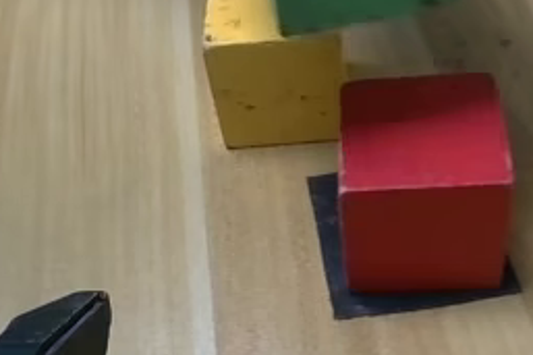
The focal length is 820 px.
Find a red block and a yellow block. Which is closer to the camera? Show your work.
Red block: pixel (426, 154), depth ≈ 19.2 cm
Yellow block: pixel (274, 82), depth ≈ 24.0 cm
Compare the depths: 19.2 < 24.0
Answer: red block
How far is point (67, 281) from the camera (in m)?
0.235
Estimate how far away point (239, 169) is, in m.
0.254
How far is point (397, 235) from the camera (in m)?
0.200
